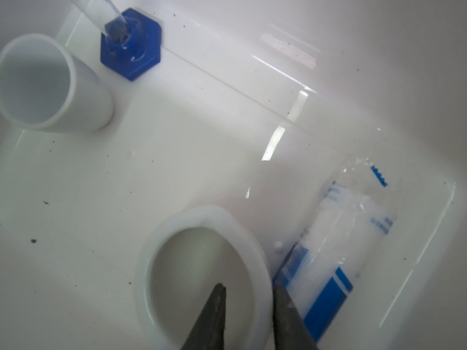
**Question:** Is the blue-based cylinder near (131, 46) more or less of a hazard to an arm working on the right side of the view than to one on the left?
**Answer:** less

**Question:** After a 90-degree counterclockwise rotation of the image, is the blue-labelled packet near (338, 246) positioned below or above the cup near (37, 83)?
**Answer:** above

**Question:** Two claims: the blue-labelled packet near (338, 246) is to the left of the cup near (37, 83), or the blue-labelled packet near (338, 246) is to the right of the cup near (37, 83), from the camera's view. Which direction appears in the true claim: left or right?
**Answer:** right

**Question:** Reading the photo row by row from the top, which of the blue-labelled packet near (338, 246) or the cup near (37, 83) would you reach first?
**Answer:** the cup

